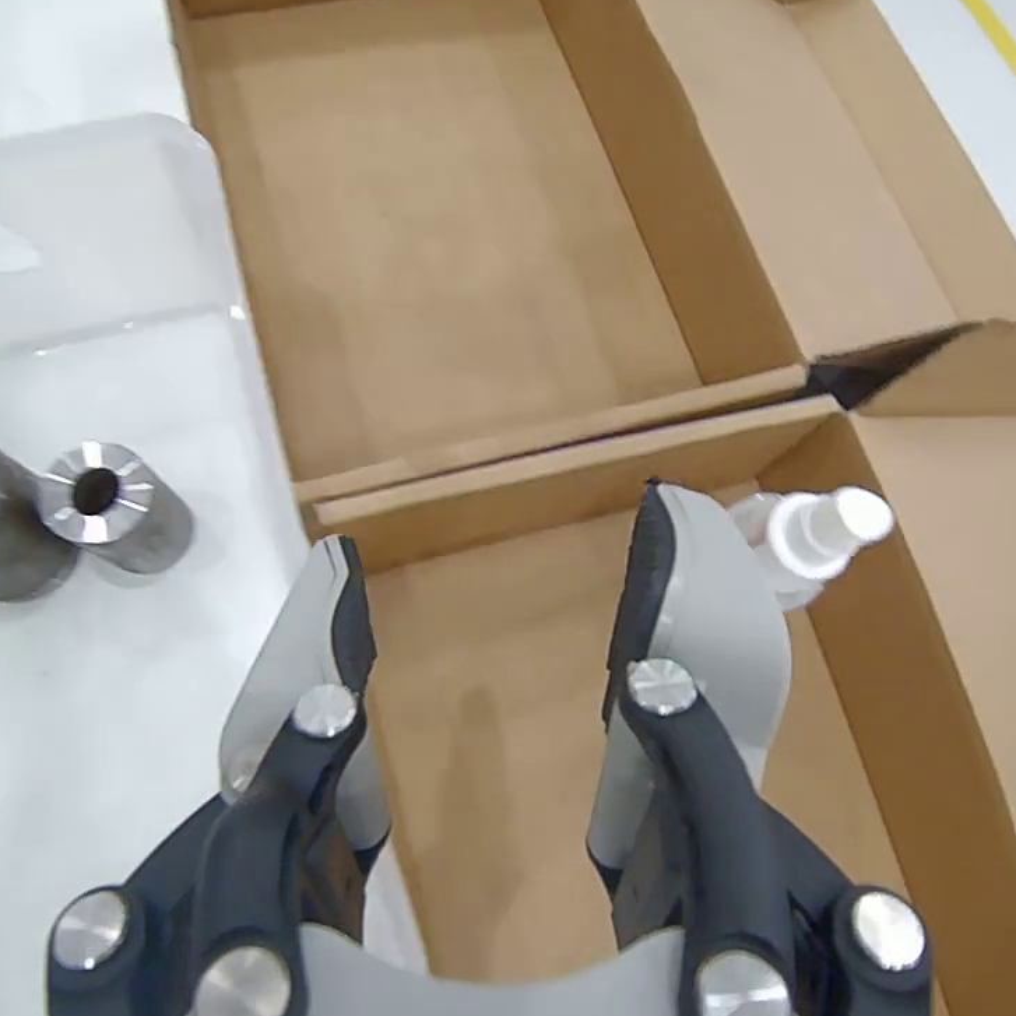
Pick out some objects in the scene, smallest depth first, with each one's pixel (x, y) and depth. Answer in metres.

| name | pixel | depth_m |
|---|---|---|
| white spray bottle | [801, 541] | 0.187 |
| silver metal cylinder | [104, 499] | 0.243 |

